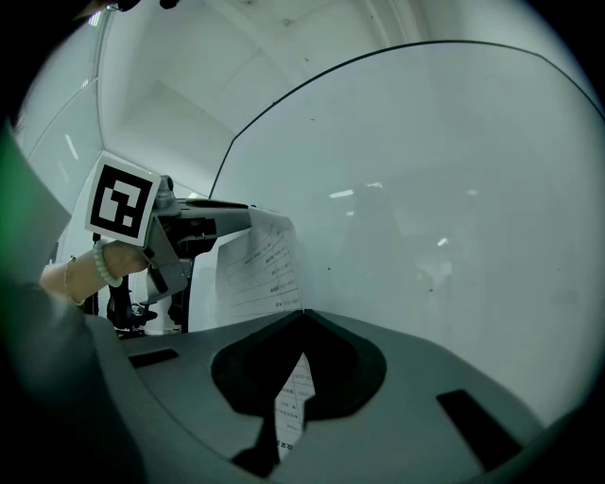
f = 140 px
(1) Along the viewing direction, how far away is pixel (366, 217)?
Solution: I'd say 11.4 cm.
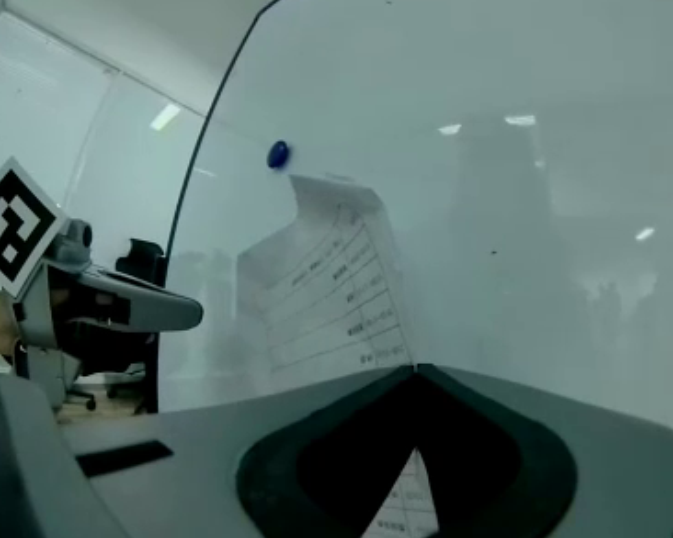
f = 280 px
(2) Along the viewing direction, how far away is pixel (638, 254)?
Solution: I'd say 7.3 cm.
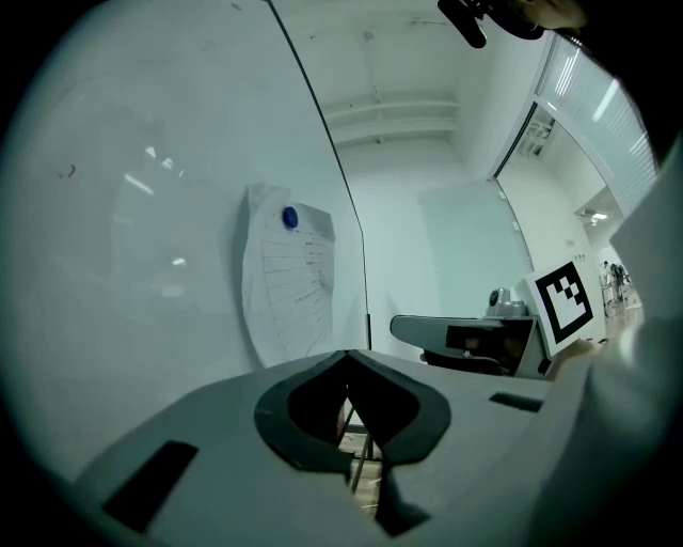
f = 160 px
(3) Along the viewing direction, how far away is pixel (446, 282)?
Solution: I'd say 128.1 cm.
